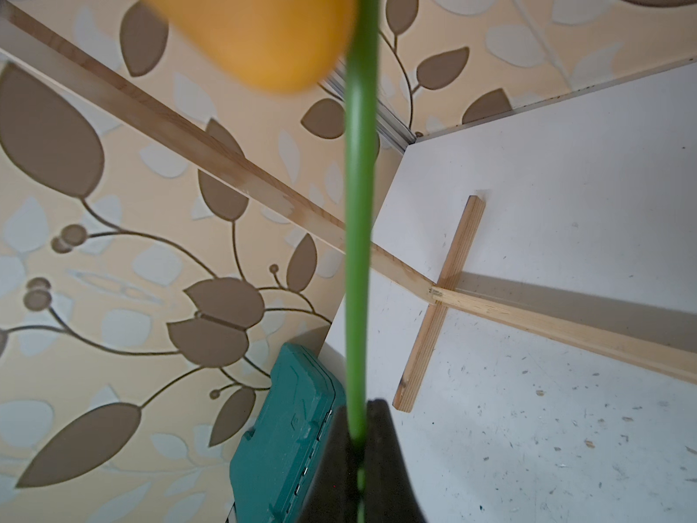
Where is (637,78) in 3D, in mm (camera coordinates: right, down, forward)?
(299, -177, 289)

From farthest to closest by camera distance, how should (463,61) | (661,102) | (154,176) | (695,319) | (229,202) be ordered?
(229,202) → (154,176) → (463,61) → (661,102) → (695,319)

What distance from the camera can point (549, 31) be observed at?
0.302 meters

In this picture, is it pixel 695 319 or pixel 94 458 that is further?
pixel 94 458

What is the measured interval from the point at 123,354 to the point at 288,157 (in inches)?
15.52

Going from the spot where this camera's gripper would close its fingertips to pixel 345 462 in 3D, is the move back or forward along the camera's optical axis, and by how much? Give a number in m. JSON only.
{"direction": "back", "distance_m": 0.025}

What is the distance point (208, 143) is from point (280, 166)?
1.058ft

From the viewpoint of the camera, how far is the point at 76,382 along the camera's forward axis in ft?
1.431

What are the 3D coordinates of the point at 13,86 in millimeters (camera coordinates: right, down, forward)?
(-409, -198, 365)

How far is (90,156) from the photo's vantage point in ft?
1.325

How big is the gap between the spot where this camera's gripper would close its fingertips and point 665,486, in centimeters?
23.5

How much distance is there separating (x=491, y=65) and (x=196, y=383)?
2.100ft

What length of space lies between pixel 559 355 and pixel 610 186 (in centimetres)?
15.9

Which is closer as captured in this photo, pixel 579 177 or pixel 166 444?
pixel 579 177

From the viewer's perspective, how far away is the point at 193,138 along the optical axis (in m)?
0.207

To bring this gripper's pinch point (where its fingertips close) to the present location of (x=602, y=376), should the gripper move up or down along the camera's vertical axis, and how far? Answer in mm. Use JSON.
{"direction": "down", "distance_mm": 36}

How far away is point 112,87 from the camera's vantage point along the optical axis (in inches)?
7.39

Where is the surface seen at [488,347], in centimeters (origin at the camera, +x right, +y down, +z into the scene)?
(15.0, 8.4, 30.8)

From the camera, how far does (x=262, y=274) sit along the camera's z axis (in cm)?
54.1

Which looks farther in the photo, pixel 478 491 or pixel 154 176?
pixel 154 176

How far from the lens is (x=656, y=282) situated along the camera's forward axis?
0.221 metres

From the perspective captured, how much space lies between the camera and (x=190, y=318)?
495mm

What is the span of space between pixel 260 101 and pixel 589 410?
22.17 inches

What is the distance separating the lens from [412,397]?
35.2 cm

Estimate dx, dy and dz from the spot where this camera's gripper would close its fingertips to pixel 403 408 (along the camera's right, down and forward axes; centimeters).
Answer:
(6.2, 11.2, 24.9)

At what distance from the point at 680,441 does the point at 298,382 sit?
419 mm

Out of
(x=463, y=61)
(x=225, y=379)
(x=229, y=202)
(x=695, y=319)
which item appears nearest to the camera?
(x=695, y=319)
